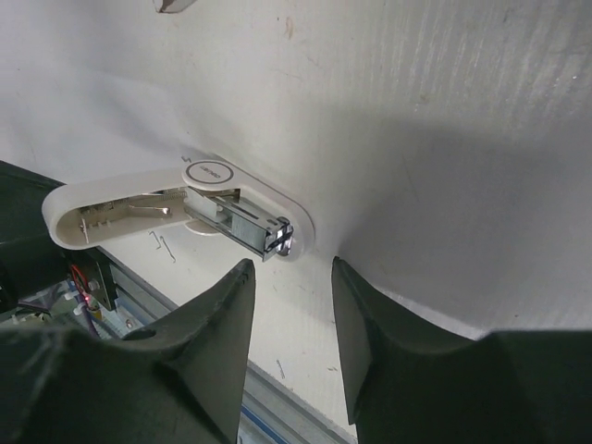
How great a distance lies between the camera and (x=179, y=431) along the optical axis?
0.207ft

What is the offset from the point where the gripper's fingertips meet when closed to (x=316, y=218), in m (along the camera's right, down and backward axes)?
(0.010, -0.020, -0.001)

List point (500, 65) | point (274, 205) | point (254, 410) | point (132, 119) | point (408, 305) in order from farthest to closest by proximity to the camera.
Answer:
point (254, 410)
point (132, 119)
point (274, 205)
point (408, 305)
point (500, 65)

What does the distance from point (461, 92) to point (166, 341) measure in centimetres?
9.7

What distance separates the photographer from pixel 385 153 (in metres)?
0.120

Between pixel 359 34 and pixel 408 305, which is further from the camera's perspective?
pixel 408 305

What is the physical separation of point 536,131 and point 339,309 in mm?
81

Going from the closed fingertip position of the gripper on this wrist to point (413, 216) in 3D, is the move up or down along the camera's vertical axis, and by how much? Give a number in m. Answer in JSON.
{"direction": "up", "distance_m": 0.020}

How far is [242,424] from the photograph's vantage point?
280mm

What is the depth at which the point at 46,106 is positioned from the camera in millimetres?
300

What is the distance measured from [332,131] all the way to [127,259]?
244mm

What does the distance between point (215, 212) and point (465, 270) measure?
104mm

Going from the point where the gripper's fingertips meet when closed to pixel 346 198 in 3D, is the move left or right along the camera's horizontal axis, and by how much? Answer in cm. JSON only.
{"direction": "right", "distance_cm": 2.0}

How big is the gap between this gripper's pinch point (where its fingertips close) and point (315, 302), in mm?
30

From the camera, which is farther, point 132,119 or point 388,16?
point 132,119

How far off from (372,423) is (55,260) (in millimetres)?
418

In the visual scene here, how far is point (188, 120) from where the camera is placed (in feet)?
0.600

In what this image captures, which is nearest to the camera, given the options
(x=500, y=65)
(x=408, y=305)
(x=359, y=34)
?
(x=500, y=65)

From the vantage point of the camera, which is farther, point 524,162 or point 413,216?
point 413,216

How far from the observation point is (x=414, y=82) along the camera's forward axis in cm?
10.6

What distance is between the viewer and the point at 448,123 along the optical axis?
0.343 ft

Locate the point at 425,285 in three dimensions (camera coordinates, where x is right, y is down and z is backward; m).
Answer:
(0.046, 0.022, -0.129)

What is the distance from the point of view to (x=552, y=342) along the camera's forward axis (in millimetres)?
33

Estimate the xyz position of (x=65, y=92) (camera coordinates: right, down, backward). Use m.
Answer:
(-0.173, -0.098, -0.266)

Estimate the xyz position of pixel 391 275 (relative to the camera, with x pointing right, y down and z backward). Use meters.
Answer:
(0.036, 0.019, -0.137)

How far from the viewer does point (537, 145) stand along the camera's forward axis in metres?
0.092
